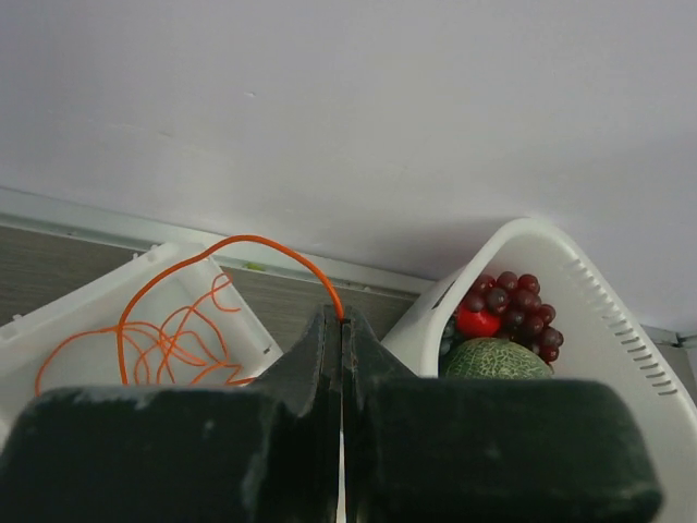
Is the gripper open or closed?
The gripper is closed.
Which is nearer to us in this shot, the spot at (245, 326) or the point at (369, 128)? Use a full sentence.
Of the spot at (245, 326) and the point at (369, 128), the lower depth value goes to the point at (369, 128).
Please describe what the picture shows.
A dark gripper holds one end of an orange cord whose remaining length lies in a white container on the left, while a white basket on the right contains a netted green melon, dark red grapes and a bright red item.
Could you tell me how far apart the point at (369, 128) and the spot at (245, 326) really are? Give it in meters. No need to be exact. Use a full sentence.
The vector from the point at (369, 128) to the spot at (245, 326) has a length of 0.18 m.
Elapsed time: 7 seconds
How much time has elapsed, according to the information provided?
The elapsed time is 7 seconds.
When you look at this photo, can you tell me which of the two, the point at (25, 181) or the point at (585, 271), is positioned farther away from the camera that took it? Use a full sentence.
Of the two, the point at (25, 181) and the point at (585, 271), the farther is the point at (585, 271).
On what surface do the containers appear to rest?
A grey-brown surface beside a pale wall.
